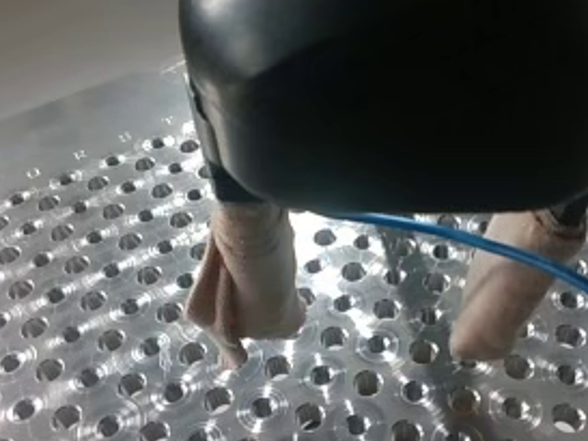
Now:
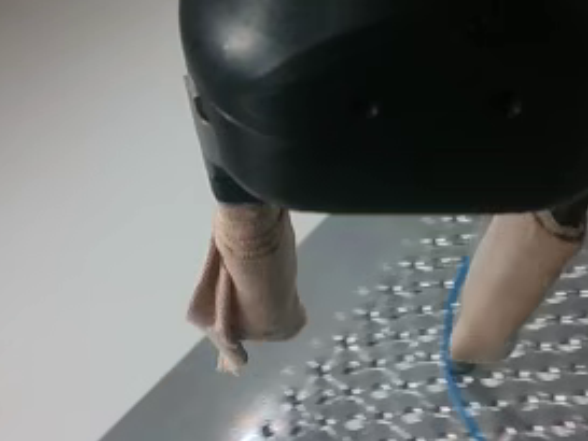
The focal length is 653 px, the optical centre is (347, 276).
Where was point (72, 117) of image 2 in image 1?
out of view
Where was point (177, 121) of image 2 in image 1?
out of view
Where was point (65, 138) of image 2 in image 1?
out of view
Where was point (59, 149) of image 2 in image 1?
out of view
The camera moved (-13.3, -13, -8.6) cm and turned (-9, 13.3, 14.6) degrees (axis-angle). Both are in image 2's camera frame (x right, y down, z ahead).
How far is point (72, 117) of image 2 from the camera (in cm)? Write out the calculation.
Same point in image 1: out of view, so can't triangulate
Depth ~ 43.7 cm
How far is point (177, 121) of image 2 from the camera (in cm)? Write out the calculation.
Same point in image 1: out of view, so can't triangulate
Depth ~ 43.1 cm
